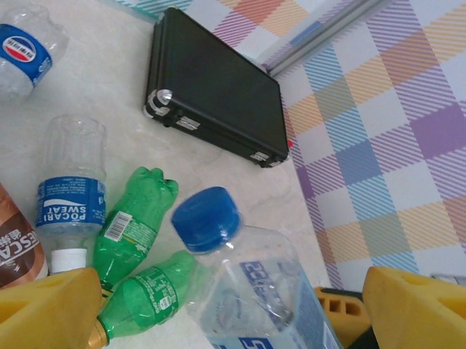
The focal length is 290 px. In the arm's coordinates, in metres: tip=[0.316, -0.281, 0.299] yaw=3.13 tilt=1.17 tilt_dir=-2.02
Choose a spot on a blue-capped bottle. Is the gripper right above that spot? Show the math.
Blue-capped bottle: pixel (251, 291)
Spot straight below the gripper: (22, 323)
Gap right in the picture ≈ 0.035 m
Gap up in the picture ≈ 0.002 m
Picture right, in the arm's axes = (cos(yaw), sin(yaw)) = (cos(3.13), sin(3.13)) = (-1.000, 0.012)
Picture up, in the arm's axes = (-sin(yaw), cos(yaw)) = (-0.012, -1.000)
Move = gap right * picture right + gap up * picture up = 0.035 * (-1.000, 0.012) + 0.002 * (-0.012, -1.000) = (-0.035, -0.002) m
Goal = tip + move = (0.316, -0.281) + (-0.035, -0.002) = (0.281, -0.283) m
Length of the move = sqrt((-0.035)^2 + (-0.002)^2) = 0.035 m
Lined up (within 0.02 m)? 0.035 >= 0.02, so no
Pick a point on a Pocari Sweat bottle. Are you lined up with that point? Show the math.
Pocari Sweat bottle: pixel (71, 192)
Spot straight below the gripper: (22, 323)
Gap right in the picture ≈ -0.007 m (as if seen from straight overhead; perspective puts the point's pixel right of the landing spot)
Gap up in the picture ≈ 0.109 m
Picture right, in the arm's axes = (cos(yaw), sin(yaw)) = (cos(3.13), sin(3.13)) = (-1.000, 0.012)
Picture up, in the arm's axes = (-sin(yaw), cos(yaw)) = (-0.012, -1.000)
Move = gap right * picture right + gap up * picture up = -0.007 * (-1.000, 0.012) + 0.109 * (-0.012, -1.000) = (0.006, -0.109) m
Goal = tip + move = (0.316, -0.281) + (0.006, -0.109) = (0.322, -0.390) m
Length of the move = sqrt(0.006^2 + (-0.109)^2) = 0.109 m
Lined up (within 0.02 m)? 0.109 >= 0.02, so no
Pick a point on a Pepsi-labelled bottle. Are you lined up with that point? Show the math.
Pepsi-labelled bottle: pixel (22, 51)
Spot straight below the gripper: (22, 323)
Gap right in the picture ≈ -0.091 m
Gap up in the picture ≈ 0.240 m
Picture right, in the arm's axes = (cos(yaw), sin(yaw)) = (cos(3.13), sin(3.13)) = (-1.000, 0.012)
Picture up, in the arm's axes = (-sin(yaw), cos(yaw)) = (-0.012, -1.000)
Move = gap right * picture right + gap up * picture up = -0.091 * (-1.000, 0.012) + 0.240 * (-0.012, -1.000) = (0.088, -0.241) m
Goal = tip + move = (0.316, -0.281) + (0.088, -0.241) = (0.404, -0.522) m
Length of the move = sqrt(0.088^2 + (-0.241)^2) = 0.257 m
Lined up (within 0.02 m)? 0.257 >= 0.02, so no
